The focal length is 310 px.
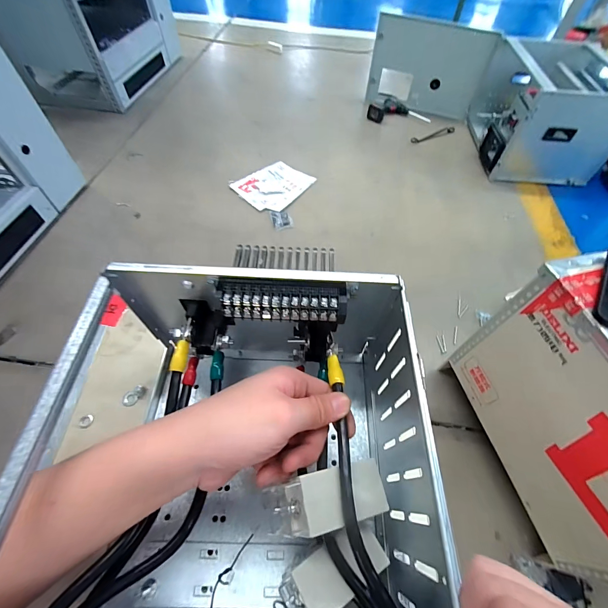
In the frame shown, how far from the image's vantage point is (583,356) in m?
0.460

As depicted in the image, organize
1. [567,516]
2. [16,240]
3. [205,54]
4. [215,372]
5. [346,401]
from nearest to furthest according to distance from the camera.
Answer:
[346,401] → [215,372] → [567,516] → [16,240] → [205,54]

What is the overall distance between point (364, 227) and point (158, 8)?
5.884 feet

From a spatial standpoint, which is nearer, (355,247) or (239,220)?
(355,247)

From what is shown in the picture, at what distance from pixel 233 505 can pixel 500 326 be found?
1.883 ft

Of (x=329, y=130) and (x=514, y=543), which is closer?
(x=514, y=543)

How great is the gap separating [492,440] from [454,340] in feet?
1.006

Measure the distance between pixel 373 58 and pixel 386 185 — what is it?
2.785ft

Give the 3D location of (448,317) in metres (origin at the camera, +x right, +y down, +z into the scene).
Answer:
(0.451, 0.042, 0.960)

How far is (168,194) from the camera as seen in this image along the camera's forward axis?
1.271m

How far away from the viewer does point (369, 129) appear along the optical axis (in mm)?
1593

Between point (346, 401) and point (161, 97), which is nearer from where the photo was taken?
point (346, 401)

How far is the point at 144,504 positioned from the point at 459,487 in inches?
30.42

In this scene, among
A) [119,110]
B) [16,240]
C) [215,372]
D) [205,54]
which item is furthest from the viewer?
[205,54]

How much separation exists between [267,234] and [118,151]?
2.918ft

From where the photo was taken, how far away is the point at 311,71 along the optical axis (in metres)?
1.955

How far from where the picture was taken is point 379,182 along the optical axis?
136.9 centimetres

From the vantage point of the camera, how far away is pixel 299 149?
4.806ft

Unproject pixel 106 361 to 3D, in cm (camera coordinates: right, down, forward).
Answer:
(-24.1, 7.0, 38.3)

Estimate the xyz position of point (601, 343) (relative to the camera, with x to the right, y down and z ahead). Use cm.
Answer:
(42.1, 5.6, 43.1)

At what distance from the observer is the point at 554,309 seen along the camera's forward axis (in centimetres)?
49.4

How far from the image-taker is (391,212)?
119.3 cm

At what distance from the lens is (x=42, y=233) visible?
109.4 cm
